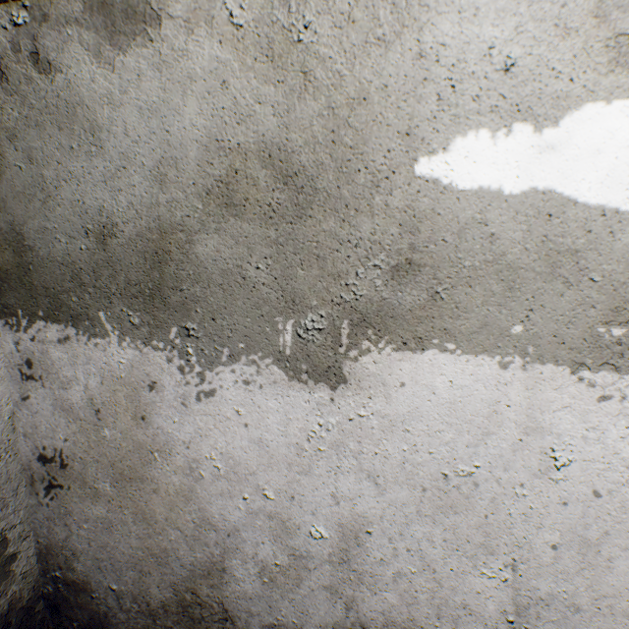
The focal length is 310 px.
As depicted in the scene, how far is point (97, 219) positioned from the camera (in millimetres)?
987

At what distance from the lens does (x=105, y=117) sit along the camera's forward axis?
903 millimetres

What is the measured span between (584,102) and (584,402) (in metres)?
0.72

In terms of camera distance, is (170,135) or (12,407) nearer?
(170,135)

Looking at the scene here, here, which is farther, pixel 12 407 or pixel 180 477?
pixel 12 407

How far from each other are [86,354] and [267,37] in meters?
1.11

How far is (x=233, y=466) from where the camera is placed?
1.06m

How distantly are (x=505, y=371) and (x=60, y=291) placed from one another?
4.64 ft

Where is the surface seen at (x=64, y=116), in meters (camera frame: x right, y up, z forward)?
(-0.73, 0.58, 0.92)

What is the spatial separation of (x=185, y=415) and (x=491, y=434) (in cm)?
95

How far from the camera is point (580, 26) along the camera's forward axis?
2.19 feet

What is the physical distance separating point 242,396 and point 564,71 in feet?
3.82

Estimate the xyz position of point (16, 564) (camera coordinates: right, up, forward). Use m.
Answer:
(-1.16, -0.98, 1.23)

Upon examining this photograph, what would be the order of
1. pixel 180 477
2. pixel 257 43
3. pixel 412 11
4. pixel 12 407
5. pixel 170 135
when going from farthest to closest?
1. pixel 12 407
2. pixel 180 477
3. pixel 170 135
4. pixel 257 43
5. pixel 412 11

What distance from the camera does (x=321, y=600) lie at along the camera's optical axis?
42.6 inches

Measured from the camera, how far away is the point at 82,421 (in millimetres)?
1149

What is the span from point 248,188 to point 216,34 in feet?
1.20

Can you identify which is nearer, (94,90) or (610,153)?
(610,153)

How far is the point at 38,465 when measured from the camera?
4.02 feet

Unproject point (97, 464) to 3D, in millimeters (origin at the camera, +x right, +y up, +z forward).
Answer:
(-806, -558, 1170)

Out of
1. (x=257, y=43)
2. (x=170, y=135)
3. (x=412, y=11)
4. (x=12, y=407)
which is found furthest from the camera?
(x=12, y=407)

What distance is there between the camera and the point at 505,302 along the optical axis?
820mm

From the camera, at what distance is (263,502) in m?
1.07
